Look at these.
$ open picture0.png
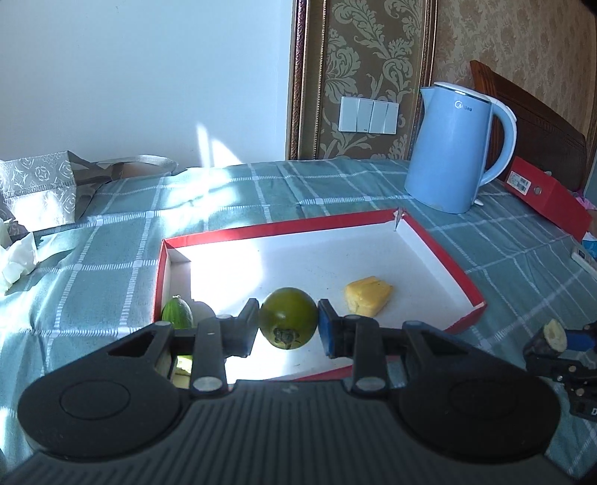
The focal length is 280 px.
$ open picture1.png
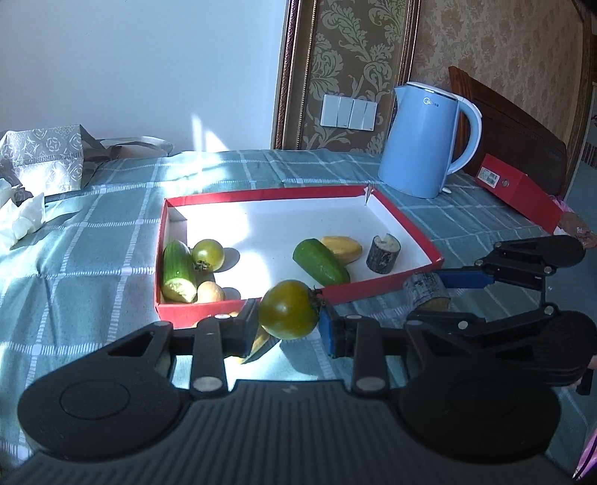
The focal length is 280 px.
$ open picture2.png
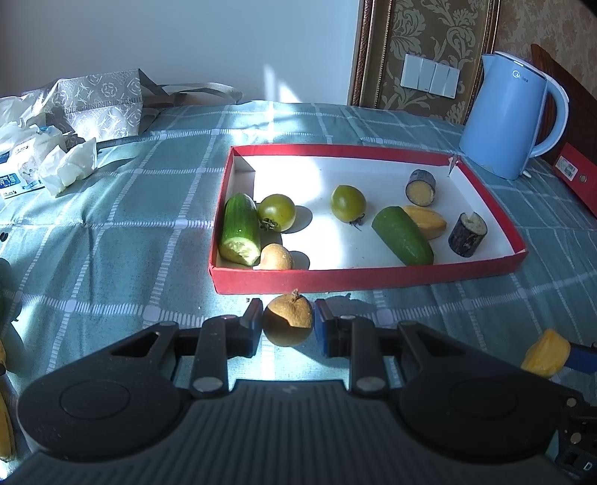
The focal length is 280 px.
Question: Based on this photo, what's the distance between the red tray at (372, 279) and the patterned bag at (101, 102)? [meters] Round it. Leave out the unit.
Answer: 0.49

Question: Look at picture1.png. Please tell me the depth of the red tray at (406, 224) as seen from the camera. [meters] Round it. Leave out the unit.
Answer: 0.36

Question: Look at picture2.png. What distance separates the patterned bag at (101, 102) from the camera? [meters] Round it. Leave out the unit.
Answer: 0.36

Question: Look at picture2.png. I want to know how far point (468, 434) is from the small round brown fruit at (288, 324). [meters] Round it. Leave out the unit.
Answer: 0.10

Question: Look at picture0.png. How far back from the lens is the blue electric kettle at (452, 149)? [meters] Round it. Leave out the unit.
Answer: 0.41

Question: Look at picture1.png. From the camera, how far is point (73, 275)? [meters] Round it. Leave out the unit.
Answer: 0.24

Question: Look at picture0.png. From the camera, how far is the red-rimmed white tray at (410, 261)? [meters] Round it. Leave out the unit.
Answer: 0.33

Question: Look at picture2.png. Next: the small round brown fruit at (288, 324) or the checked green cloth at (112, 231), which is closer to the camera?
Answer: small round brown fruit

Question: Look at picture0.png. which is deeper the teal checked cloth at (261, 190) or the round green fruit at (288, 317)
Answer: teal checked cloth

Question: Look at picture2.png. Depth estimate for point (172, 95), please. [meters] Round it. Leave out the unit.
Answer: 0.51

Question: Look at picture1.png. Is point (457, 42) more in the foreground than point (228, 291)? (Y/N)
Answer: N

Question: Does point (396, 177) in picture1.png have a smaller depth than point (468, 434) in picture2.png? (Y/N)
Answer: N

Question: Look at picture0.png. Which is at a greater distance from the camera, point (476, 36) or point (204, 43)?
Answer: point (476, 36)

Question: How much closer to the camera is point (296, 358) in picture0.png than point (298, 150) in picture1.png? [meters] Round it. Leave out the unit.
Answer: 0.46

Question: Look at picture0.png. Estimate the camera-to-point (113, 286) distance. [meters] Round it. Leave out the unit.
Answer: 0.27

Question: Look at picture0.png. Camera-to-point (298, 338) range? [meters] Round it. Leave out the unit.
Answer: 0.14

